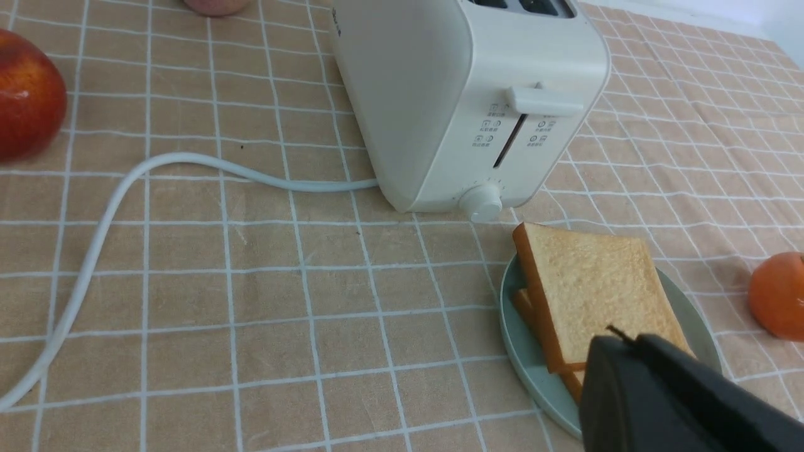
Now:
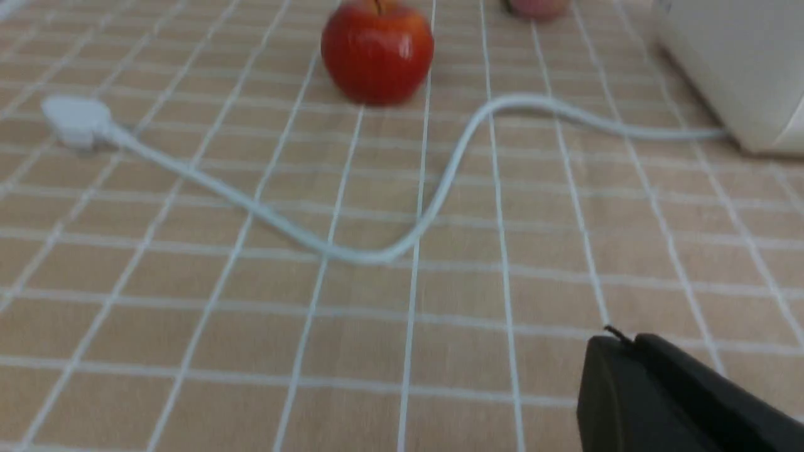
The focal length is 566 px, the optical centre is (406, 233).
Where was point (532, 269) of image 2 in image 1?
[173, 386]
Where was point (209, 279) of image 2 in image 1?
out of view
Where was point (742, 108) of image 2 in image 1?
[392, 168]
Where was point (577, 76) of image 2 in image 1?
[252, 109]
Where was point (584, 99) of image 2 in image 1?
[255, 143]
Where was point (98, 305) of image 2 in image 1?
out of view
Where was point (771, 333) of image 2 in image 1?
[377, 410]
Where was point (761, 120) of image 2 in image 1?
[404, 184]
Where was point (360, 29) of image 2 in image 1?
out of view
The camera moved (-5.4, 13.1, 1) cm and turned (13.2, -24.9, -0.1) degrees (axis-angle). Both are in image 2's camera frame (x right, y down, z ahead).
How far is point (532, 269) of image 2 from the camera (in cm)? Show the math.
Same point in image 1: (173, 386)
Lens distortion: small
Without the rotation = (173, 386) rotated by (-13.2, 24.9, 0.1) degrees = (423, 520)
Shift in y = 520 - 269 = 251 px
Pixels from centre = 520 - 233 = 287 px
Depth = (focal length * move down - pixels from centre * move ahead) / shift = (566 * 13.1 - 287 * 1) / 251 = (7414.6 - 287) / 251 = 7127.6 / 251 = 28.4 cm
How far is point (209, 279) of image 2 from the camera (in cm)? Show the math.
Same point in image 1: out of view, so can't triangulate
Estimated depth ≈ 25.7 cm
